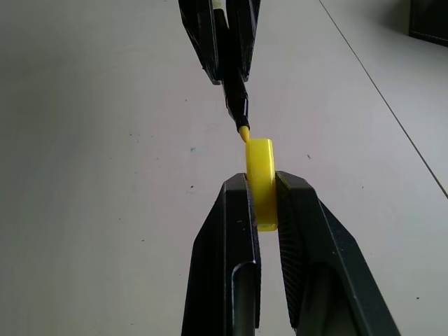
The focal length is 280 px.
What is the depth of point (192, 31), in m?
0.120
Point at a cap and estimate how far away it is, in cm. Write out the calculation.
Pixel: (261, 183)
Endpoints: (258, 139), (264, 231)
Apparent size = sqrt((264 - 258)**2 + (231 - 139)**2) = 92 px
Physical size ~ 3.2 cm
Distance from the camera = focal length * physical size / apparent size = 280 * 3.2 / 92 = 9.7 cm
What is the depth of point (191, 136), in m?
0.245
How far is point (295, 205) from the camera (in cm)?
7.1
